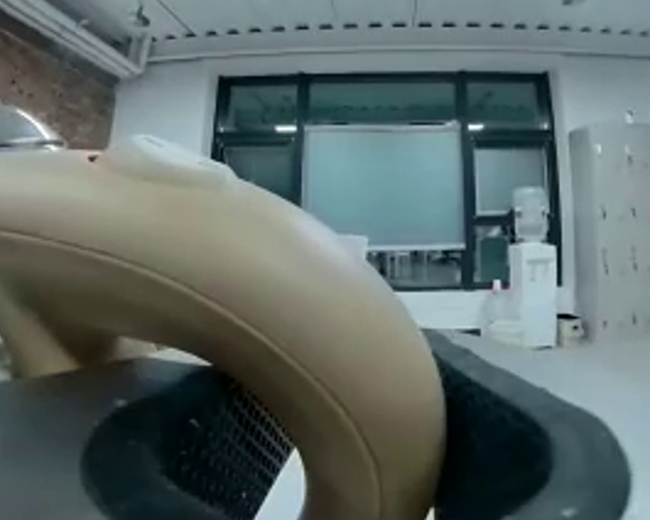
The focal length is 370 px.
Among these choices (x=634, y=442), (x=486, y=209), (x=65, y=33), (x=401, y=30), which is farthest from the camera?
(x=486, y=209)

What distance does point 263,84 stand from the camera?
366.0 centimetres

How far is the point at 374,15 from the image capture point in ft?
9.15

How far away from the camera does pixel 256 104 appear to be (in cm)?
370.1

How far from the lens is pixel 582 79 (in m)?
2.83

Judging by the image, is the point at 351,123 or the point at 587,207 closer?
the point at 587,207

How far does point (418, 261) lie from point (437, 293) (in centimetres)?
37.1

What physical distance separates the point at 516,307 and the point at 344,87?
2670 mm

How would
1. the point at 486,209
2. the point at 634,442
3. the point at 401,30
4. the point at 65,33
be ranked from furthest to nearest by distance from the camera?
the point at 486,209, the point at 401,30, the point at 65,33, the point at 634,442

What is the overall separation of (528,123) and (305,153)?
235.8 cm

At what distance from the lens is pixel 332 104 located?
3.55 m

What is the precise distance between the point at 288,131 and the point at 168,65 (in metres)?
1.53

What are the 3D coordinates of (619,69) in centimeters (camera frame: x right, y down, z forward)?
(304.8, -175.7, 273.9)

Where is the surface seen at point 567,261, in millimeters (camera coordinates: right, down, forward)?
(2201, 120, 3041)

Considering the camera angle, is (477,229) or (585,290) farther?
(477,229)

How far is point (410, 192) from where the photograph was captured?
3.50m

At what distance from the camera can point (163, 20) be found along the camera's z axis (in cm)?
292.7

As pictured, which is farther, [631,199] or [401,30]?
[401,30]

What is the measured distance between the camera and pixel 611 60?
8.984 ft

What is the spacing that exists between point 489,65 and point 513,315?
243.9cm

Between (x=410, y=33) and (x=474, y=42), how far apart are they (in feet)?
2.08

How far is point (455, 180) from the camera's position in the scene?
3421 mm

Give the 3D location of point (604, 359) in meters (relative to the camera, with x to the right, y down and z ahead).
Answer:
(1.940, 0.828, 2.305)
